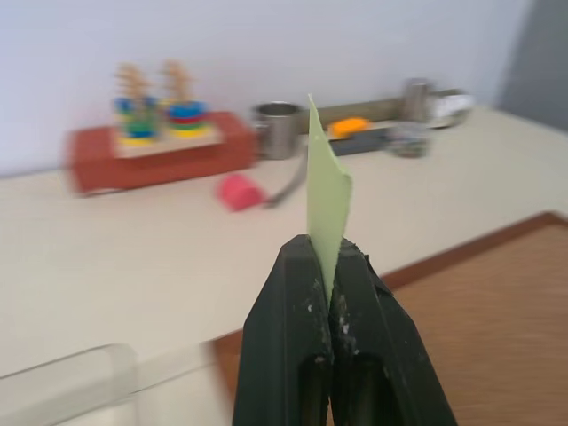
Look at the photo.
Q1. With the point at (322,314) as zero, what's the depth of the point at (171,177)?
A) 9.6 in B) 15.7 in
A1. B)

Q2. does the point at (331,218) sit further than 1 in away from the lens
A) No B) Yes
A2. B)

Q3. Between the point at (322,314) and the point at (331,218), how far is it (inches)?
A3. 0.7 in

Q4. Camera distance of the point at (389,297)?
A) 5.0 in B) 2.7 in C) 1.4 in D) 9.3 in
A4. B)

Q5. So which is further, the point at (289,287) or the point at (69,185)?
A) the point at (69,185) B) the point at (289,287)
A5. A)

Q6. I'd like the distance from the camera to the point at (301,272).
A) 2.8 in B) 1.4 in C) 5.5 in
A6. A)

